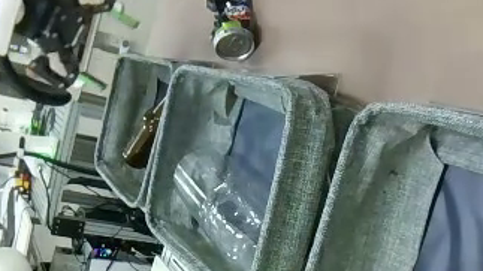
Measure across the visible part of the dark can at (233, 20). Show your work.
True span ≈ 5.8 cm
Opposite edges: (214, 24), (255, 17)
Span in the image = √((255 - 214)² + (24 - 17)²) = 42 px
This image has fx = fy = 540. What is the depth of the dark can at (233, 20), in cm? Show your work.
Distance = focal length × true span / span in the image = 540 × 5.8 / 42 = 74.6 cm
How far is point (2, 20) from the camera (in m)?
0.57
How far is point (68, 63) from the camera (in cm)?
67.6
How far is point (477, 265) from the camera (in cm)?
37.4
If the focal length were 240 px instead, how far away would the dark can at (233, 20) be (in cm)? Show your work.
Distance = focal length × true span / span in the image = 240 × 5.8 / 42 = 33.1 cm
